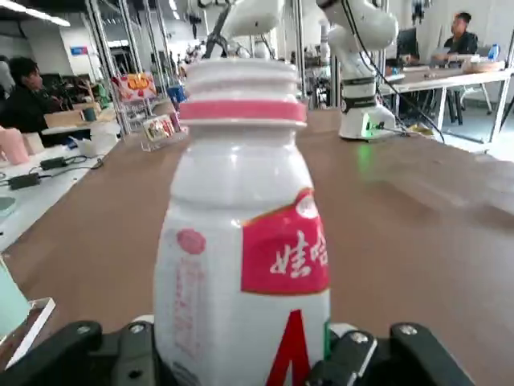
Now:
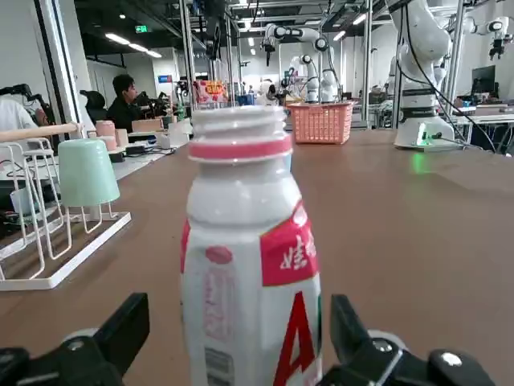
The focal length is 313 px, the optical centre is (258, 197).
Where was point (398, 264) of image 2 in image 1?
hidden
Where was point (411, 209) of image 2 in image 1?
[376, 245]
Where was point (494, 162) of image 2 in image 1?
[440, 160]
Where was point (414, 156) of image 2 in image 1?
[360, 150]
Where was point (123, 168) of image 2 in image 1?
[39, 196]
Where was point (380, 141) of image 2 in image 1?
[323, 129]
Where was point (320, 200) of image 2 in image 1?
hidden
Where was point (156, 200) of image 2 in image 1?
[86, 260]
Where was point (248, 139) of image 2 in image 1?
moved
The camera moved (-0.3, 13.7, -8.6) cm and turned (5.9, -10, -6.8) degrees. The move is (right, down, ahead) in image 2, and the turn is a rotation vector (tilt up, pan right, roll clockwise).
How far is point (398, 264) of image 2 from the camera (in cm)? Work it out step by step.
Same point in image 1: hidden, so can't triangulate
Depth ≈ 37.9 cm
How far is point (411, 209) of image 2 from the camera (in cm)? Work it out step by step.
Same point in image 1: (376, 245)
Lens distortion: small
Corrected for the turn = (376, 245) rotated by (-5.9, 10, 6.8) degrees = (438, 303)
Shift in y = 303 - 209 = 94 px
Pixels from centre = 303 - 197 = 106 px
Depth = (focal length · move down - pixels from centre · move ahead) / shift = (313 · 13.7 - 106 · (-8.6)) / 94 = (4288.1 - (-911.6)) / 94 = 5199.7 / 94 = 55.3 cm
